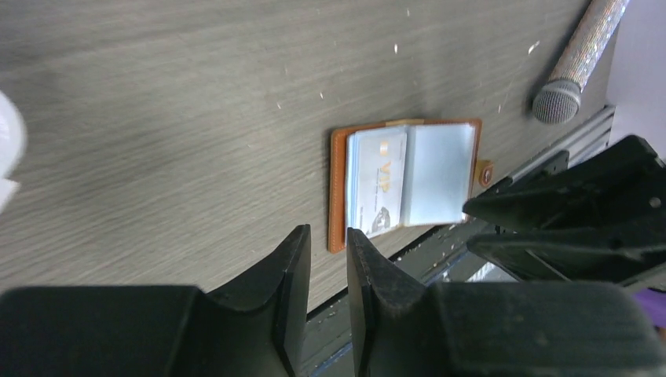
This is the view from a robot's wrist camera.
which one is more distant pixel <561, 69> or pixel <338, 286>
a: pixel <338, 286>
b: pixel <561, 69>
b: pixel <561, 69>
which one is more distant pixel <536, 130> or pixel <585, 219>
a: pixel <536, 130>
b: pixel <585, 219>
a: pixel <536, 130>
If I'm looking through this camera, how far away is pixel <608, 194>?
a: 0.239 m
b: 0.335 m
a: 0.239 m
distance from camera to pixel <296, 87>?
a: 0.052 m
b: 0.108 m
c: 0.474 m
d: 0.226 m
d: 0.226 m
